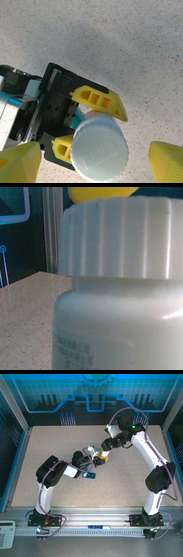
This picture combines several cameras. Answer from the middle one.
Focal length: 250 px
Question: So how far is the point at (79, 329) from the white pill bottle at pixel (135, 353)? Report lengths in centimetres. Leave out the unit.
Answer: 1.2

Question: From where the camera stands, is the point at (32, 287) or the point at (79, 329) closer?
Answer: point at (79, 329)

Question: So how far away from us is the white pill bottle at pixel (135, 353) in this picture? Report lengths in centimetres. Leave out the unit.
Answer: 4.4

Question: Determine the distance from the point at (45, 201) to the point at (54, 272). Report lengths in centimetres. Leave out the unit.
Answer: 19.4

Question: Taking depth into account, what's the distance between the point at (12, 313) and the point at (61, 204)? Report lengths in centimetres. Leave out the unit.
Answer: 34.4

Question: does the point at (54, 272) exceed 33 cm in distance from the camera
Answer: yes

Question: Say whether the point at (114, 261) is located less than 3 cm from the camera that shot this.
Answer: no

Question: Hey, which is nearer the camera, the point at (12, 313) or the point at (61, 204)?
Answer: point at (12, 313)

